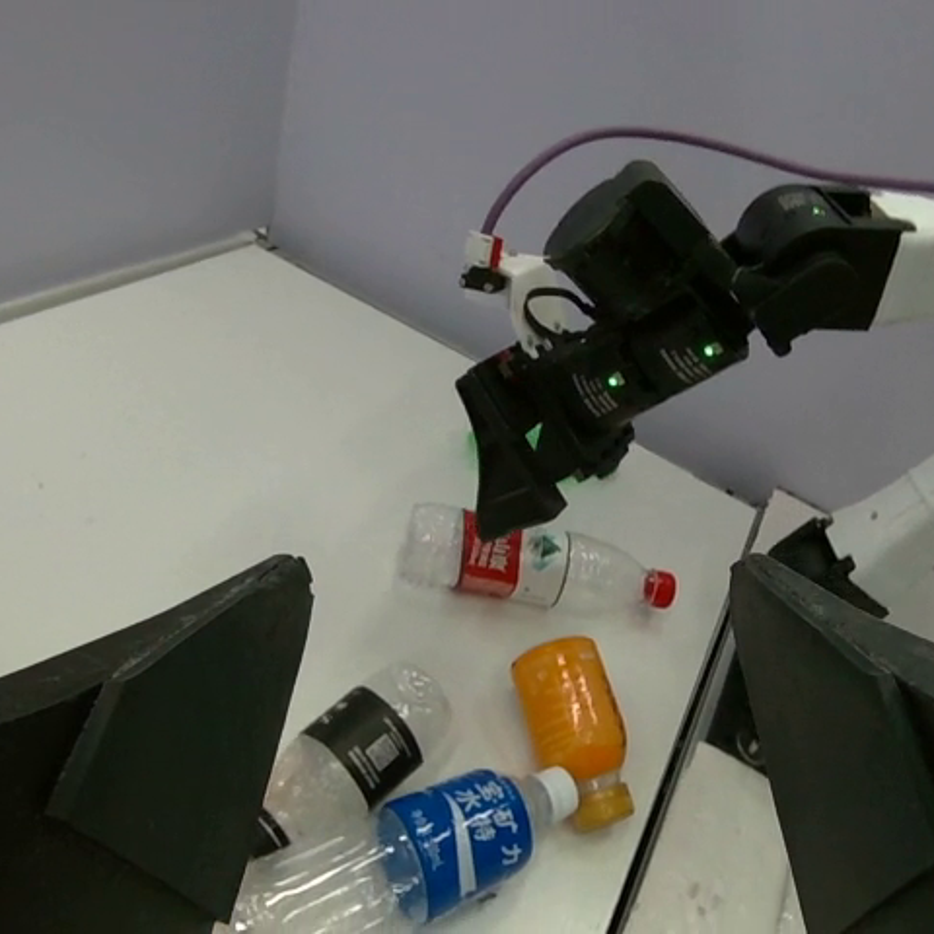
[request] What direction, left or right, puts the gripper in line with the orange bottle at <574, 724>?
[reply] right
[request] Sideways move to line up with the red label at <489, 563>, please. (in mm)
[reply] left 39
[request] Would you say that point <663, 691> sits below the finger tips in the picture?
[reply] yes
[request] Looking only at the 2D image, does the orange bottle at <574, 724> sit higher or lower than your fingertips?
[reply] lower
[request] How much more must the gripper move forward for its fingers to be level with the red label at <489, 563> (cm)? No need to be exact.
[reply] 24
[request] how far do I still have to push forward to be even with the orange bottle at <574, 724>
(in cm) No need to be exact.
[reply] 10
